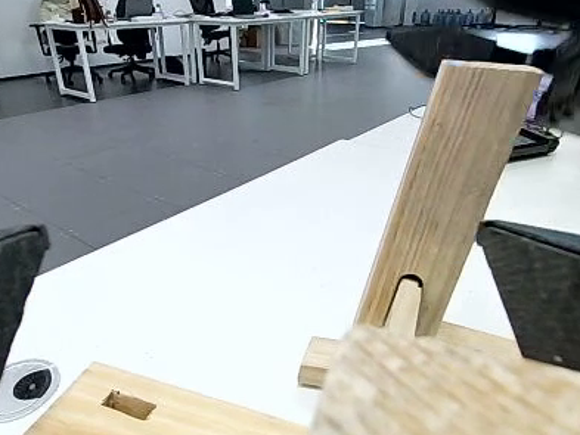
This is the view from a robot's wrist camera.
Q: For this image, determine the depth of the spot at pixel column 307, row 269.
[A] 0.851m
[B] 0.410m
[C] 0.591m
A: B
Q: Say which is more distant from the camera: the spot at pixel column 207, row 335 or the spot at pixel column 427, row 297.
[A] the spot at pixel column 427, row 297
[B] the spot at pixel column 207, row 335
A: B
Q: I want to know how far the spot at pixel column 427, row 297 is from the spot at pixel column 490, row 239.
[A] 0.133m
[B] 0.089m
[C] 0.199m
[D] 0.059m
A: A
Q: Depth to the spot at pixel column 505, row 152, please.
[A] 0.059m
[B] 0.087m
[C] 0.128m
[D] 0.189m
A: D
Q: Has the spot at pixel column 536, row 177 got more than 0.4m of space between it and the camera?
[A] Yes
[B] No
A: A
